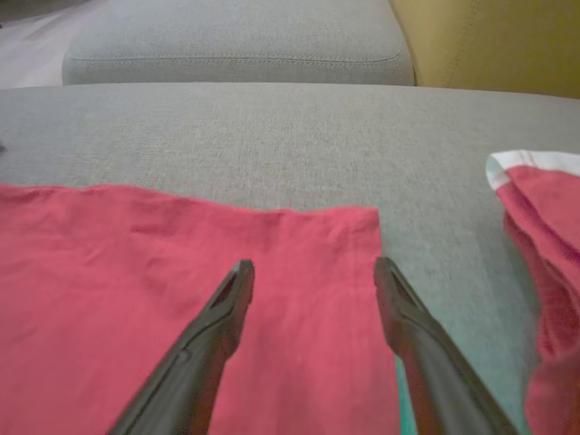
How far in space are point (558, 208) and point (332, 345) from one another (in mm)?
109

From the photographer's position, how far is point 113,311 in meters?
0.132

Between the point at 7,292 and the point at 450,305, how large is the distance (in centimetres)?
21.1

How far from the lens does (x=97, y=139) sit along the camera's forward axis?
0.809 feet

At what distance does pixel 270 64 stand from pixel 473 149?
332mm

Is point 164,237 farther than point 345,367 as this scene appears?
Yes

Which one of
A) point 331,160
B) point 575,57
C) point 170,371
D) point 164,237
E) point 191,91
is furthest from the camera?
point 575,57

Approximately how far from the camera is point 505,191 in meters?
0.135

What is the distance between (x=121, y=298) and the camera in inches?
5.37

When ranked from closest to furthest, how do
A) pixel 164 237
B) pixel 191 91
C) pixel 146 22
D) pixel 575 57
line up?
pixel 164 237 → pixel 191 91 → pixel 575 57 → pixel 146 22

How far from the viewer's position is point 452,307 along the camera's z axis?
0.136m

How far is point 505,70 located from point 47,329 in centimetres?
53.6

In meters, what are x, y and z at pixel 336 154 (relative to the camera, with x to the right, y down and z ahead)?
(0.034, -0.045, 0.216)

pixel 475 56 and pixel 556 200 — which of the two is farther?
pixel 475 56

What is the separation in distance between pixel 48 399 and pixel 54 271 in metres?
0.061

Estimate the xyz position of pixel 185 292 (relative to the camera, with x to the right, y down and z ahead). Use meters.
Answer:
(-0.047, 0.034, 0.136)

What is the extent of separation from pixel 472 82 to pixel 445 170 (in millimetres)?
309

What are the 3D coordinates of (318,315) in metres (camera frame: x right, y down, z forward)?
(0.012, 0.043, 0.127)

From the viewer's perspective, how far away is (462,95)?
0.916 ft

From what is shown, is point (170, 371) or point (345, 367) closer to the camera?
point (170, 371)

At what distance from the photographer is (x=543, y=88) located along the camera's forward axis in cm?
39.6

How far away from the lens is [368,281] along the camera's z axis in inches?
5.27

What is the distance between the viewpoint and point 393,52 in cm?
46.7
